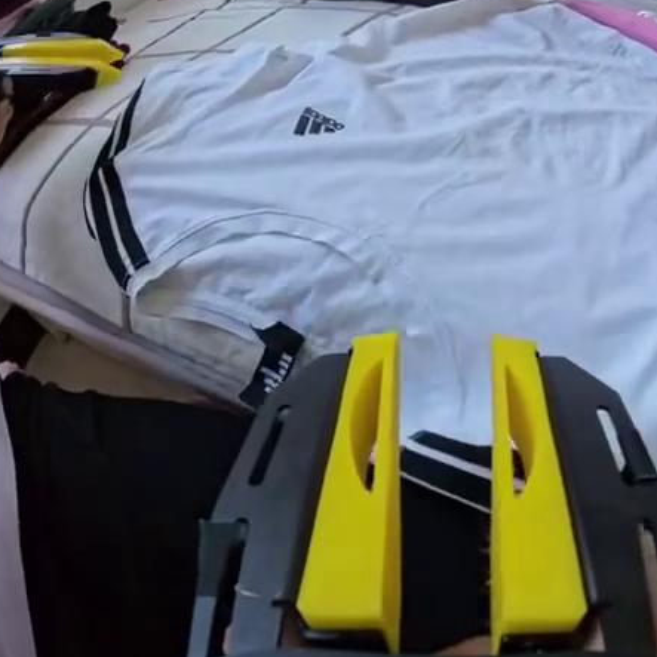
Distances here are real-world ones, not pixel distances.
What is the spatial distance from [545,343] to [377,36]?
0.454 meters

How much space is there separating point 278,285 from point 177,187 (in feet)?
0.486

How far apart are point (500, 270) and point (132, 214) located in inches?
12.26

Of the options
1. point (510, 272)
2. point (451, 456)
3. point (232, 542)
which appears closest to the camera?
point (232, 542)

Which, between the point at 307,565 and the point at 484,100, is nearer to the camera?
the point at 307,565

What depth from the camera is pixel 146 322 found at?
1.223ft

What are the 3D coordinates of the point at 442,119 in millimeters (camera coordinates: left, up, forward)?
(-90, 189, 342)

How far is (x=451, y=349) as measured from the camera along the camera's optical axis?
0.800 feet

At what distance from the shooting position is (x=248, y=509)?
0.077 meters

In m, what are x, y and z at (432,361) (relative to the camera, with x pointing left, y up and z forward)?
(-0.063, -0.019, 0.251)

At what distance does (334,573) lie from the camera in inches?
2.45

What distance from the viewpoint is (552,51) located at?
0.470 metres

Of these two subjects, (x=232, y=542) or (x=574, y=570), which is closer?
(x=574, y=570)

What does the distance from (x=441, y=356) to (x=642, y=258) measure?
0.164 meters

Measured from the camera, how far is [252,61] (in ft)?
1.525

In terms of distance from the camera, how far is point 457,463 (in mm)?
201

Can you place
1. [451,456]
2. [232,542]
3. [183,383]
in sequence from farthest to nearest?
1. [183,383]
2. [451,456]
3. [232,542]

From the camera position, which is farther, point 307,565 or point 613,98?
point 613,98

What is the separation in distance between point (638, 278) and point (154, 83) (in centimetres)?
58.7

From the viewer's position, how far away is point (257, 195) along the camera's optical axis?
1.053 feet

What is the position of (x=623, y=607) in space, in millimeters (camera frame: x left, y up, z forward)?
(-44, -43, 43)

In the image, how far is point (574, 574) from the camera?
5.1 centimetres
